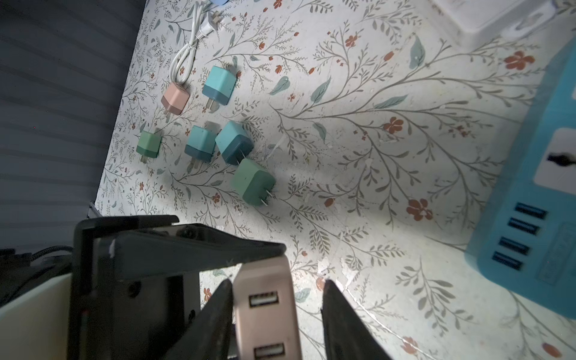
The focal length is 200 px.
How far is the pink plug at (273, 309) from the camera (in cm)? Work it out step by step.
Real span ~ 2.5 cm
Edge pixels: (235, 313), (295, 307)
Span in pixels = sqrt((295 - 235)**2 + (313 - 307)**2) = 60 px
Distance = focal length * real span / span in pixels = 200 * 2.5 / 60 = 8.3 cm
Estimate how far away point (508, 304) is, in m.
0.140
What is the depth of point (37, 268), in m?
0.132
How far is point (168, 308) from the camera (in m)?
0.126
